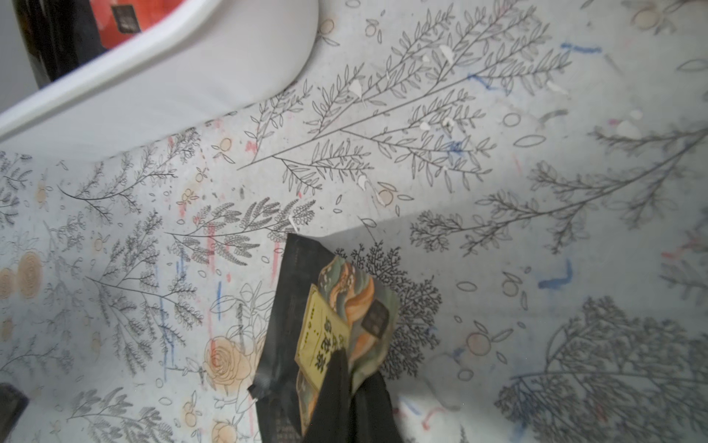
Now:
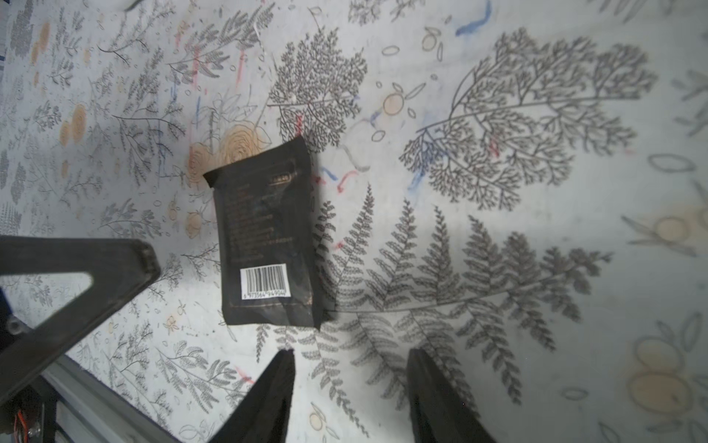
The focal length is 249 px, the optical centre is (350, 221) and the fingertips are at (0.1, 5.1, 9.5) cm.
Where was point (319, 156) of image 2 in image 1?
[393, 383]
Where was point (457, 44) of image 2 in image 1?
[541, 297]
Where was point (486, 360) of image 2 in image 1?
out of view
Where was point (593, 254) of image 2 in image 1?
out of view
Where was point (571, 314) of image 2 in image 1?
out of view
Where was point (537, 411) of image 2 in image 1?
out of view
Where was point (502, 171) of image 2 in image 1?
[613, 438]
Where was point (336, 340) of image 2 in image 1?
out of view
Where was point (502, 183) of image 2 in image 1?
out of view
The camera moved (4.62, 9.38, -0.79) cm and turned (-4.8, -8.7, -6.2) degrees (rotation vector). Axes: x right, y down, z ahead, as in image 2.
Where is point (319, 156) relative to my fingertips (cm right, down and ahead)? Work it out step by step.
Same point in image 1: (393, 383)
Lens distortion: small
With the camera's turn undone = (393, 383) rotated by (4.8, 8.7, 6.2) degrees = (413, 365)
Shift in y = 365 - 156 = 209 px
Pixels from centre = 365 - 221 = 144 px
Depth = (focal length * move down - pixels from centre * move ahead) / shift = (249 * 9.38 - 144 * (-0.79)) / 209 = (2335.62 - (-113.76)) / 209 = 2449.38 / 209 = 11.7 cm
Right of the camera ~ -1.5 cm
Down from the camera ~ -2.9 cm
From the fingertips = (right, down, depth) - fingertips = (-1.5, -2.9, 11.7) - (0.1, 5.1, 9.5) = (-1.6, -8.0, 2.2) cm
Between the fingers? no
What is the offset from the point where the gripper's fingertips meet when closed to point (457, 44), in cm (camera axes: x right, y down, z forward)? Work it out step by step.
Same point in image 1: (541, 297)
Lens distortion: small
With the camera's turn undone = (541, 297) rotated by (4.8, 8.7, 6.2) degrees = (593, 308)
Shift in y = 308 - 44 = 264 px
Pixels from centre = 308 - 221 = 87 px
Depth = (focal length * move down - pixels from centre * move ahead) / shift = (249 * 9.38 - 87 * (-0.79)) / 264 = (2335.62 - (-68.73)) / 264 = 2404.35 / 264 = 9.1 cm
Right of the camera ~ 3.9 cm
Down from the camera ~ -6.1 cm
From the fingertips = (right, down, depth) - fingertips = (3.9, -6.1, 9.1) - (0.1, 5.1, 9.5) = (3.8, -11.2, -0.4) cm
Between the fingers? no
